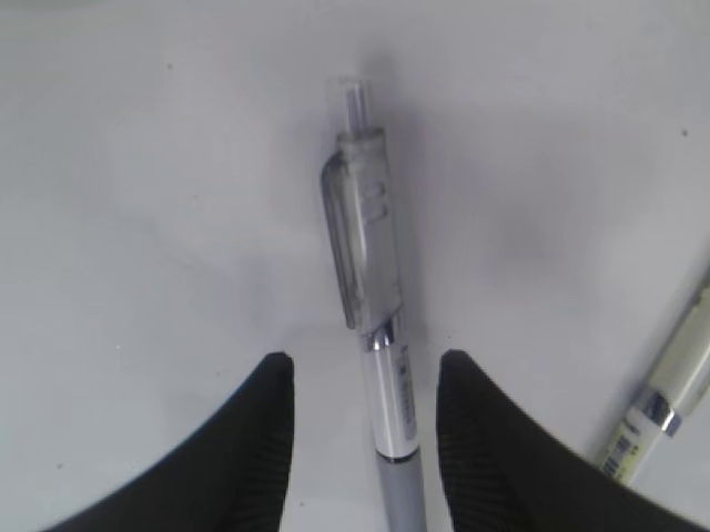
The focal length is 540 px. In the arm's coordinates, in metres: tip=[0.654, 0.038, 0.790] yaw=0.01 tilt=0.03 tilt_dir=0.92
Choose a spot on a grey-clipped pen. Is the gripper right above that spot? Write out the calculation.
Grey-clipped pen: at (377, 321)
Spot straight below the gripper: (363, 358)
Error right in the picture ≈ 0.003 m
Error up in the picture ≈ 0.010 m
Picture right, in the arm's axes = (cos(yaw), sin(yaw)) = (cos(0.01), sin(0.01)) = (1.000, 0.010)
Picture up, in the arm's axes = (-sin(yaw), cos(yaw)) = (-0.010, 1.000)
Move = error right * picture right + error up * picture up = 0.003 * (1.000, 0.010) + 0.010 * (-0.010, 1.000) = (0.003, 0.010) m
New position = tip + move = (0.654, 0.038) + (0.003, 0.010) = (0.657, 0.048) m
Length of the move = sqrt(0.003^2 + 0.010^2) = 0.010 m
Lined up (within 0.02 m)? 0.010 < 0.02, so yes
